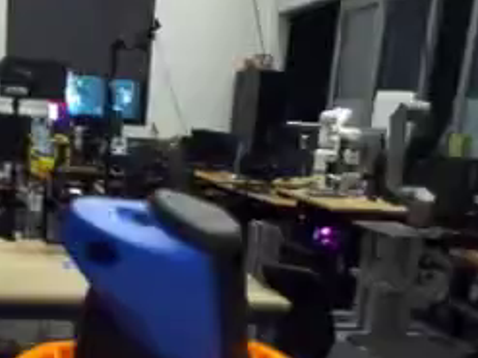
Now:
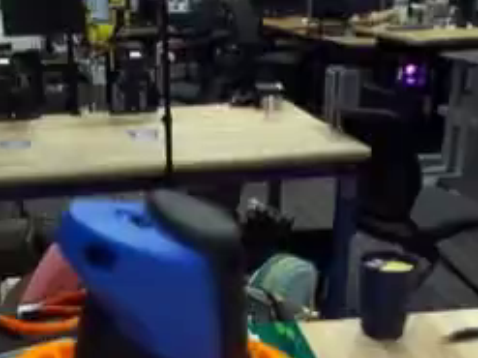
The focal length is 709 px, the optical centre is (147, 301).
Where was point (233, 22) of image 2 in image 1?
[167, 170]
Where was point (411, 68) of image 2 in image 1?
[326, 231]
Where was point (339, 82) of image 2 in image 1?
[261, 236]
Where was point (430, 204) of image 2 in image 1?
out of view
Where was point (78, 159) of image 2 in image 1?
[11, 284]
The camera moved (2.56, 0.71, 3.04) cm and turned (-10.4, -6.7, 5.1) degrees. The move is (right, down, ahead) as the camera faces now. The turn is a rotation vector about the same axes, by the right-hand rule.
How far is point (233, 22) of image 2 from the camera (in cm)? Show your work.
In image 1: (167, 170)
Lens distortion: small
Corrected for the turn = (167, 170) rotated by (10.4, 6.7, -5.1) degrees = (236, 24)
Disparity in x = 236 - 233 = 3 px, too small to triangulate
Estimated depth ≈ 513.0 cm
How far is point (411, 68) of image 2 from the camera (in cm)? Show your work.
In image 1: (326, 231)
Lens distortion: small
Corrected for the turn = (326, 231) rotated by (10.4, 6.7, -5.1) degrees = (413, 71)
Disparity in y = 71 - 68 = 3 px, too small to triangulate
Estimated depth ≈ 407.6 cm
